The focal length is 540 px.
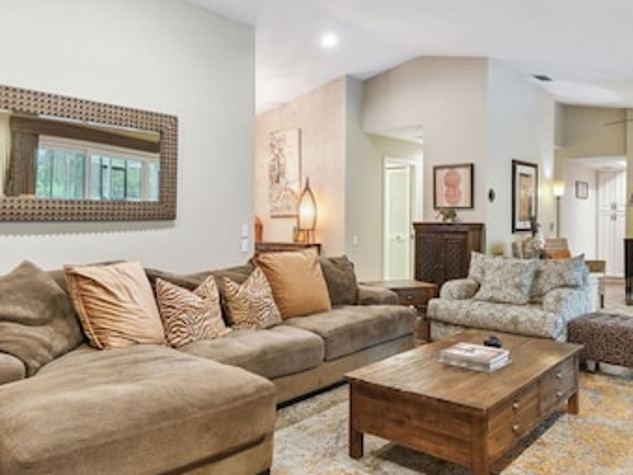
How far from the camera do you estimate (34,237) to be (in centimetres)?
421

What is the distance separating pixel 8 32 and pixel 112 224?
156cm

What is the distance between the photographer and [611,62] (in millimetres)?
5140

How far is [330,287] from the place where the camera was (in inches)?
182

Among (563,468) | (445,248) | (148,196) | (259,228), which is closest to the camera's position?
(563,468)

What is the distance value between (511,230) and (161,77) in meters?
4.54

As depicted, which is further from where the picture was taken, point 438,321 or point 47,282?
point 438,321

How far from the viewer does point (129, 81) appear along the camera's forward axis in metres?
4.65

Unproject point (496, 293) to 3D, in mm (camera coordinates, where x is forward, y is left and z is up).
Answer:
(4783, -1659, -509)

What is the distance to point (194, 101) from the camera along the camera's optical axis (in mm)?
5088

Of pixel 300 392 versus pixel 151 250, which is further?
pixel 151 250

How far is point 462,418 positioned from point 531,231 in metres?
5.37

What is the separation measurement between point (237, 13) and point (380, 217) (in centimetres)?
362

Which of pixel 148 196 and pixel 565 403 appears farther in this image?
pixel 148 196

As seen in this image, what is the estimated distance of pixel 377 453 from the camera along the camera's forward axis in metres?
2.89

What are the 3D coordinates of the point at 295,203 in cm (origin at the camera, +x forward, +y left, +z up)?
(791, 27, 50)

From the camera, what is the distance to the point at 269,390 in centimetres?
252

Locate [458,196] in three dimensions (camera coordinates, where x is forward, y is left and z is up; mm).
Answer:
(6452, -1778, 510)

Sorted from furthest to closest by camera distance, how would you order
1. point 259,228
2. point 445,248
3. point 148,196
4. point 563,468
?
1. point 259,228
2. point 445,248
3. point 148,196
4. point 563,468

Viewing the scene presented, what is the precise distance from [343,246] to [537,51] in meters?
3.42

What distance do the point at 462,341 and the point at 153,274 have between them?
2.11 meters

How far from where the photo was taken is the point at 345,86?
23.9 feet

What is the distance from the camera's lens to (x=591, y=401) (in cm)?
354
